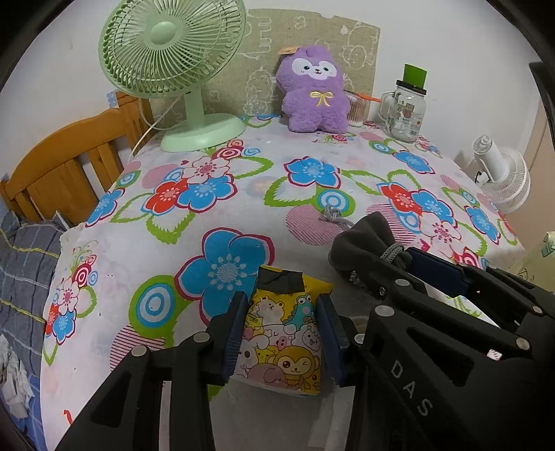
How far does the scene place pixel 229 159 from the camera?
293 mm

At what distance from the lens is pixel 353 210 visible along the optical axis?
0.220 meters

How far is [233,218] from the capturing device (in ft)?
0.686

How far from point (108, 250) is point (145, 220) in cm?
5.7

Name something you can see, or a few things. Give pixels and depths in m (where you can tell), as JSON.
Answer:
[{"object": "upright purple plush toy", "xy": [314, 94], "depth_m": 0.322}, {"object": "yellow cartoon-printed soft packet", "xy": [284, 333], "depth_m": 0.105}, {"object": "flower-print cloth", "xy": [243, 194], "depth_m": 0.235}, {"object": "pale green desk fan", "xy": [173, 59]}, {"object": "green straw", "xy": [414, 76]}]

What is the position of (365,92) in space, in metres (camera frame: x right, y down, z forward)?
(0.222, -0.389, 0.420)

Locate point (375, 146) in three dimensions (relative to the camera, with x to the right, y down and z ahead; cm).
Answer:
(18.1, -18.0, 34.4)

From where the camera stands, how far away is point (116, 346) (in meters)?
0.118

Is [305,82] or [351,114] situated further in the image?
[351,114]

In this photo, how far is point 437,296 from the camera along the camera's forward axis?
0.151 metres

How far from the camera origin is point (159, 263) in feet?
0.562

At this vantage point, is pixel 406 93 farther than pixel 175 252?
Yes

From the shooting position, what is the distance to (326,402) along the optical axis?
0.344 feet

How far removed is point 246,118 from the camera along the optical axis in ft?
1.412

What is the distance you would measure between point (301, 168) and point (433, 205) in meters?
0.193

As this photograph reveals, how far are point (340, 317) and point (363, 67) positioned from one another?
572mm

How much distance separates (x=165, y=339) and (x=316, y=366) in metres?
0.109

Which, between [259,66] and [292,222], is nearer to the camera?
[292,222]
